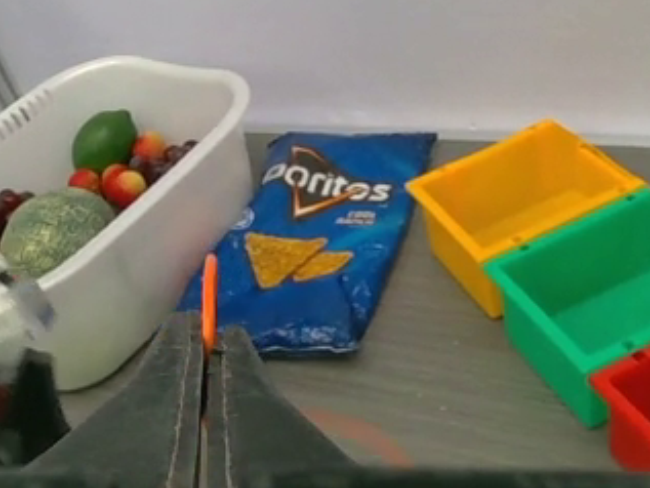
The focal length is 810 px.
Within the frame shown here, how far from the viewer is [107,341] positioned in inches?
26.36

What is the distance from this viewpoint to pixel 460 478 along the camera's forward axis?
0.04 m

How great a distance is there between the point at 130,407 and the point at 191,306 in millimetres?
616

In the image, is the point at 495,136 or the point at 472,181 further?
the point at 495,136

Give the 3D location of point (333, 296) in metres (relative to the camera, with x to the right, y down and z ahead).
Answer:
(0.005, 0.043, 0.675)

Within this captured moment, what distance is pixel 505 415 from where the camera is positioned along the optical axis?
597mm

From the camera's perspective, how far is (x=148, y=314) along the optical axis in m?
0.70

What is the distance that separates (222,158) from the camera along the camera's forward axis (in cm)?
70.8

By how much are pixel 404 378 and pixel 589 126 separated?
35.5 cm

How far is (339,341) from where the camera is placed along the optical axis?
0.64 meters

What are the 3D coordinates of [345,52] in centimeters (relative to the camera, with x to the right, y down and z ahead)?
(2.0, -20.7, 87.6)

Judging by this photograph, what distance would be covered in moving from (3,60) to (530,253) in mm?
816

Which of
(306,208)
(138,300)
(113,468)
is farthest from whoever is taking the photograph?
(306,208)

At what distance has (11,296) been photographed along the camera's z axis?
35.6 centimetres

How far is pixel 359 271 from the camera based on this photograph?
707 millimetres

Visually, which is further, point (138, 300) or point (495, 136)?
point (495, 136)

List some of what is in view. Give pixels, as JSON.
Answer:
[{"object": "orange cable", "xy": [208, 300]}]

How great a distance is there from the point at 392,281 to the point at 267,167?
0.629 ft
